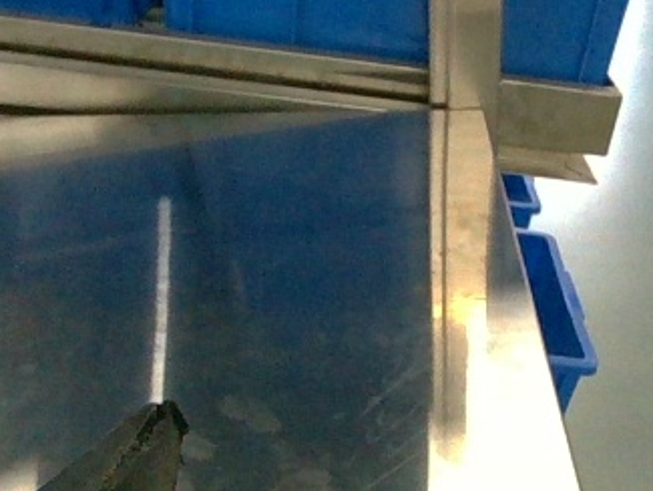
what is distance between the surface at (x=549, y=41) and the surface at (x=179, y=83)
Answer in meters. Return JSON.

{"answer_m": 0.364}

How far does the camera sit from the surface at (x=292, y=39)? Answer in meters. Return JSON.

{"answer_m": 0.818}

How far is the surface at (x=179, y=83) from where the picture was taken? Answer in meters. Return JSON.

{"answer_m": 0.778}

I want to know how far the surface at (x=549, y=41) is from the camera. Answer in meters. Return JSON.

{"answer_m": 0.791}

